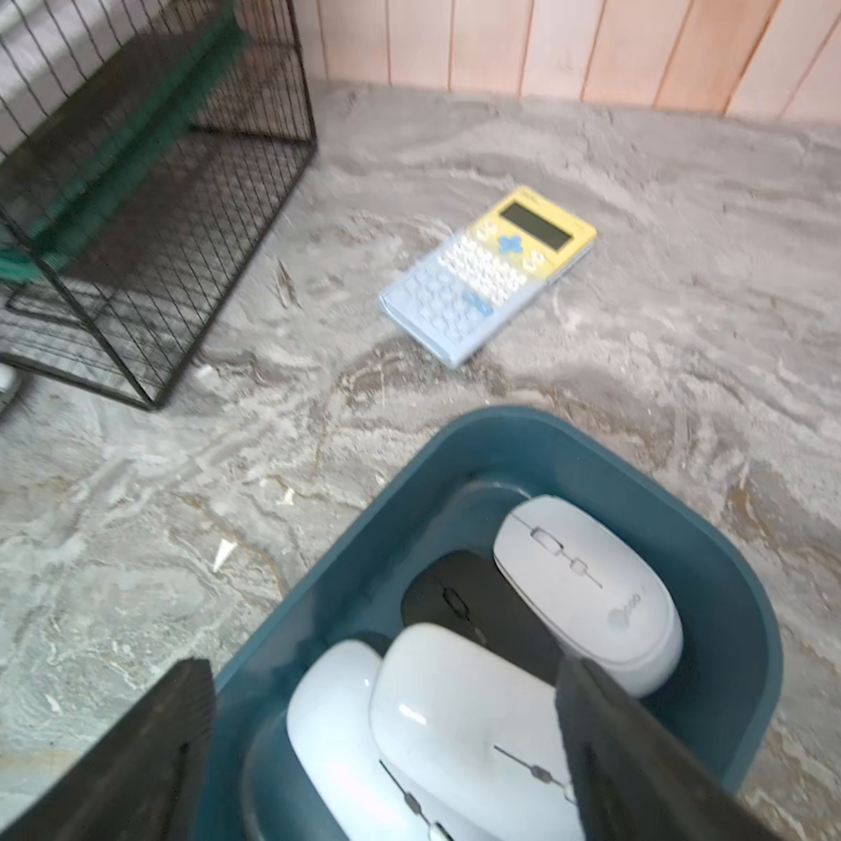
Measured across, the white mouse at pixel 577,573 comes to 58 mm.
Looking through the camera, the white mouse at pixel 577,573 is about 239 mm away.
